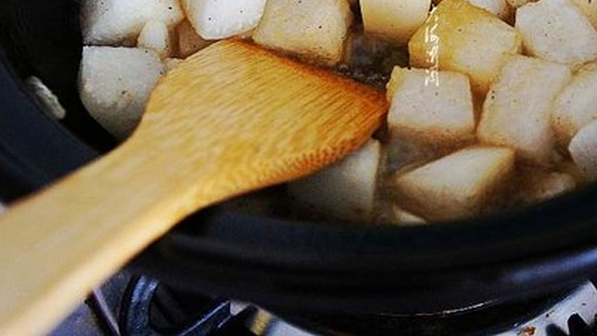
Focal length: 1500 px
how long is the thing, the white radish cube at (458, 183)
[m]
0.03 m
Along the viewing direction, how far away is the white radish cube at (458, 183)?
A) 0.22 m B) 0.40 m
B
